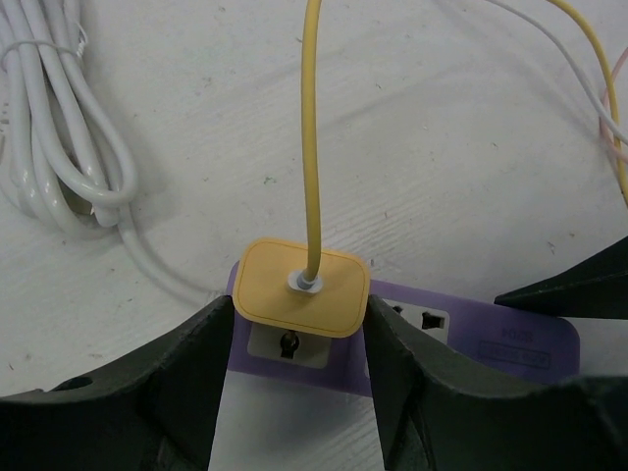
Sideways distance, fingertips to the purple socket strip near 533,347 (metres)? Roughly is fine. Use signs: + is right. +0.10
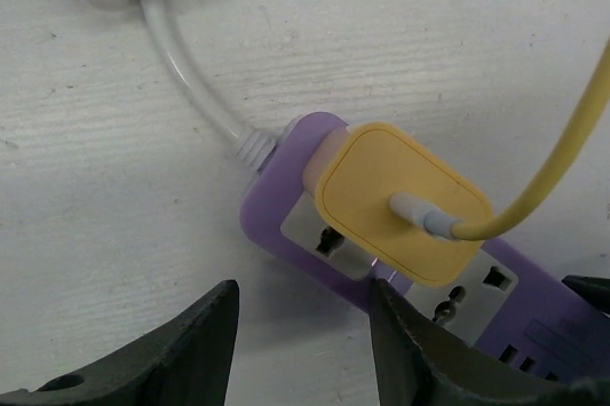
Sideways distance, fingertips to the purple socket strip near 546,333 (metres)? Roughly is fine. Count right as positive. +0.09
